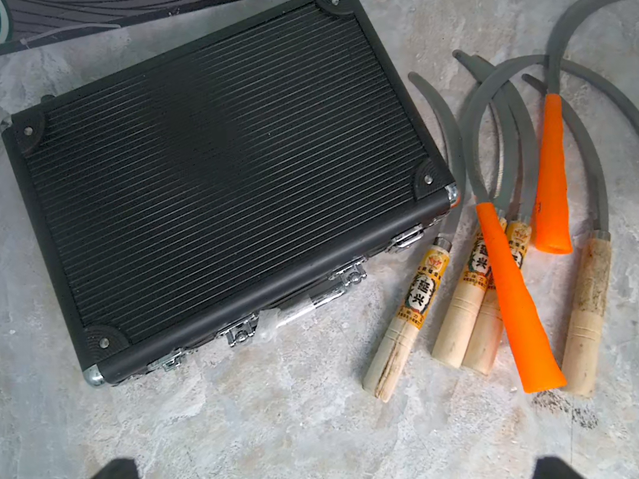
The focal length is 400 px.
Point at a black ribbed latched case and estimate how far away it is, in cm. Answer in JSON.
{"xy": [232, 169], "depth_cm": 30.0}
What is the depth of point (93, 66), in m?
0.380
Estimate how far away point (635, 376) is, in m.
0.344
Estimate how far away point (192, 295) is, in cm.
28.1
